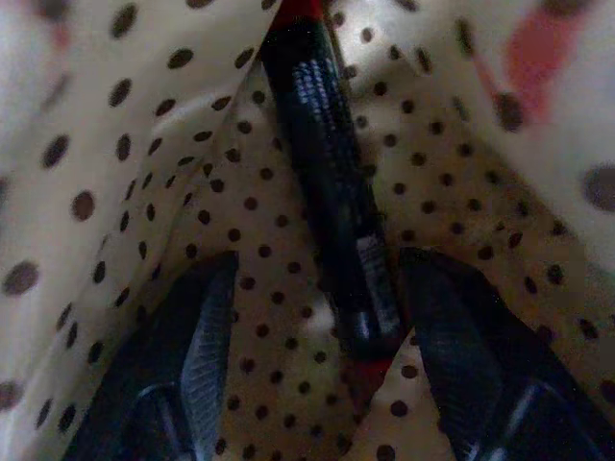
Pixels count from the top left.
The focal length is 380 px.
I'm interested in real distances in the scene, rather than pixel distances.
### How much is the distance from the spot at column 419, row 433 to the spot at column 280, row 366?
1.6 inches

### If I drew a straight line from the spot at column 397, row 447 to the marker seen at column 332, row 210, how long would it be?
2.3 inches

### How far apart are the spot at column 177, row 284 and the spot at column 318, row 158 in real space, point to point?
1.8 inches

